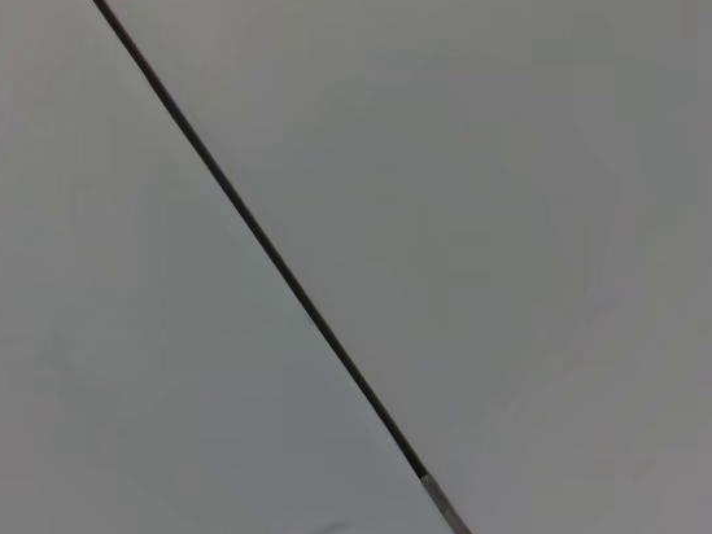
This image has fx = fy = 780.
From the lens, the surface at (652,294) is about 26 cm away.
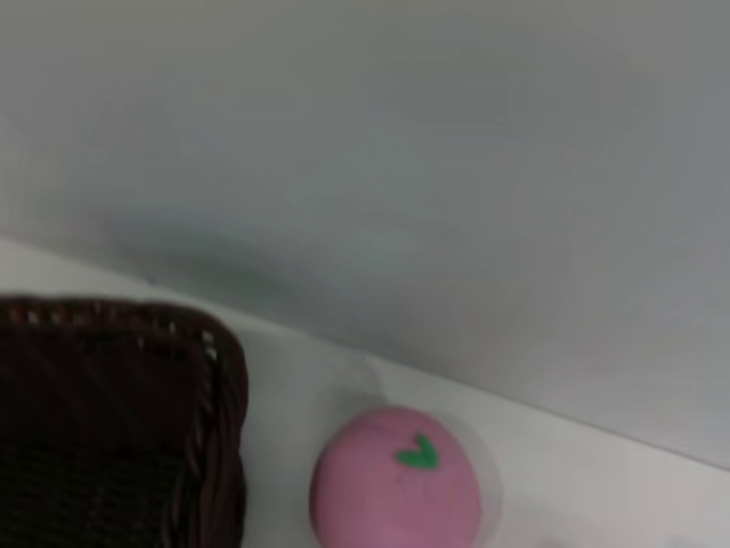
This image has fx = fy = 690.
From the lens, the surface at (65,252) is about 40 cm away.
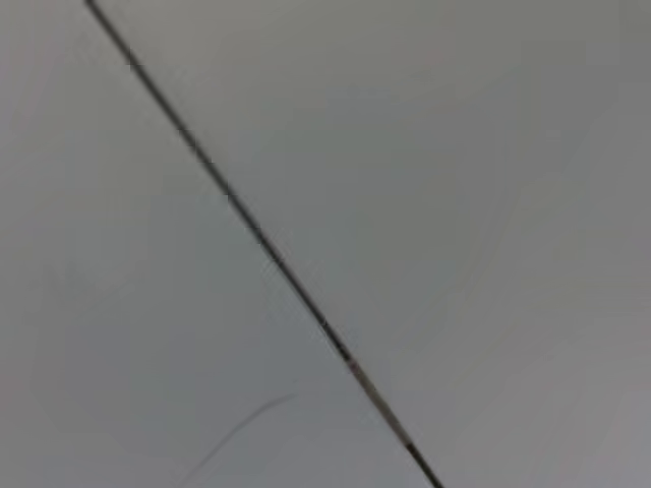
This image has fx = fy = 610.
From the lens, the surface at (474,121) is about 27 cm away.
